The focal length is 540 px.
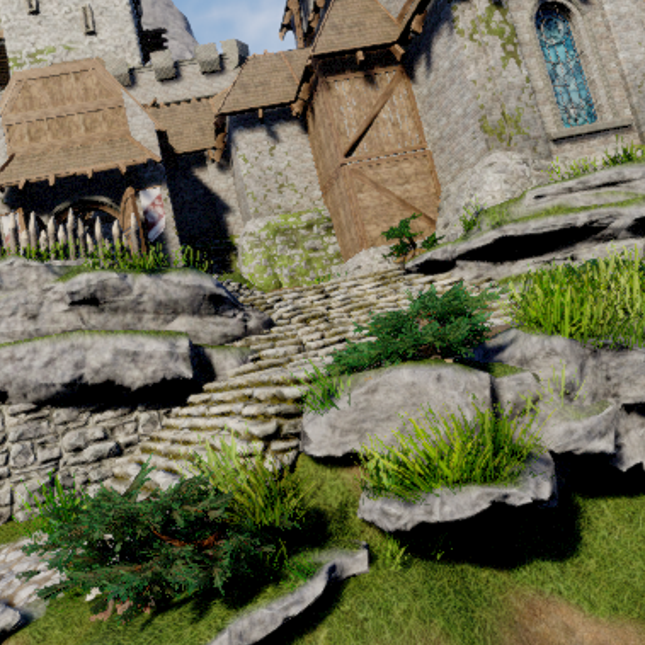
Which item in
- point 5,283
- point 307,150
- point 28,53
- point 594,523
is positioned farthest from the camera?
point 28,53

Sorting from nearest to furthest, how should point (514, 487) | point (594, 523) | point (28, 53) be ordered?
1. point (514, 487)
2. point (594, 523)
3. point (28, 53)

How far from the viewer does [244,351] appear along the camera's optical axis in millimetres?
12069

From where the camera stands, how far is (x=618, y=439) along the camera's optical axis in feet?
22.0

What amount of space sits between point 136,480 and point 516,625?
4.19 metres

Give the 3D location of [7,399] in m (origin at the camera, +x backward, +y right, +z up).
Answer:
(-10.15, -6.29, -1.52)

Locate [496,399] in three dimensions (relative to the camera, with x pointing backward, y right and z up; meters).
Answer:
(-6.38, 1.86, -0.82)

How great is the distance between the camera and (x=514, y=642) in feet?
18.4

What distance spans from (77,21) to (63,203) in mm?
29072

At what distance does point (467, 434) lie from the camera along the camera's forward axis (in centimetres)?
548

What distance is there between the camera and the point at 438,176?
18.5 meters

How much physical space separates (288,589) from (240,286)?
13849 millimetres

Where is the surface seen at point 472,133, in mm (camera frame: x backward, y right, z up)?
(-16211, 4191, 5490)

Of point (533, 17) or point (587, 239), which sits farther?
point (533, 17)

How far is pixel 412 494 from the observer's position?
219 inches

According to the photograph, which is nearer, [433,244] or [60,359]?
[60,359]

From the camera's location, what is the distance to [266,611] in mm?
4872

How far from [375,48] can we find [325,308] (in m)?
9.63

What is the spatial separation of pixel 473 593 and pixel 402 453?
157 centimetres

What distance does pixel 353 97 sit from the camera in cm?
1809

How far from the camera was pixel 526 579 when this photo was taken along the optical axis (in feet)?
20.4

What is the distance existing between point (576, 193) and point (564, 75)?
459cm

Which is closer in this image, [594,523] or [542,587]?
[542,587]
